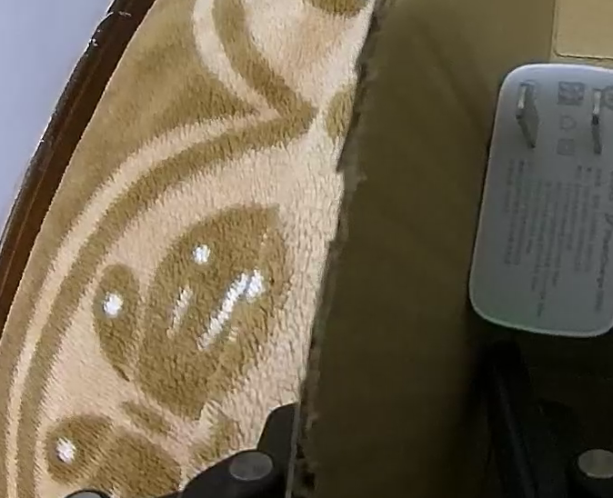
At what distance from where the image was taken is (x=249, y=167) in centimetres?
23.3

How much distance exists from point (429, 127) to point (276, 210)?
141 millimetres

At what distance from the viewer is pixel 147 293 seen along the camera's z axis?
0.246 meters

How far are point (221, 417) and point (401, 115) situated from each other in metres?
0.160

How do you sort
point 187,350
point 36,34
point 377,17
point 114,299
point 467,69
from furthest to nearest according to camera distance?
point 36,34 → point 114,299 → point 187,350 → point 467,69 → point 377,17

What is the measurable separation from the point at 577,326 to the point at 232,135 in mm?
185

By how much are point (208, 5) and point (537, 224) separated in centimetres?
25.4

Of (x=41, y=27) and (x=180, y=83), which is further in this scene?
(x=41, y=27)

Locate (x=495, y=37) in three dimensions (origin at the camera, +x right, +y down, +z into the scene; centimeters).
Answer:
(3.7, -4.3, 10.3)

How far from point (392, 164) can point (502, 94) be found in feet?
0.155

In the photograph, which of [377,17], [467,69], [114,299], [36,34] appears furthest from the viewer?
[36,34]

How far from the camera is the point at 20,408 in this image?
27.4 centimetres

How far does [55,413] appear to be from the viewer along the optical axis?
0.258 m

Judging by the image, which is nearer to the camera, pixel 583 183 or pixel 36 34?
pixel 583 183

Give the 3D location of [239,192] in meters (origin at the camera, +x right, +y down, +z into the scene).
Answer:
(-0.028, -0.023, 0.232)

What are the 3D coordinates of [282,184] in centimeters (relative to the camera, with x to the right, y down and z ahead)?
(-1.0, -2.5, 21.9)

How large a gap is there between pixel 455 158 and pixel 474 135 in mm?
11

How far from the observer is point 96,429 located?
241 mm

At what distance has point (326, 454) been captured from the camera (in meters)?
0.064

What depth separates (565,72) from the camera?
0.097 metres

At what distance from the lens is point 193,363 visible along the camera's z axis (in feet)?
0.726

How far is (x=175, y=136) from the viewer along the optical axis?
26.6 centimetres

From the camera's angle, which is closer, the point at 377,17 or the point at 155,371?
the point at 377,17
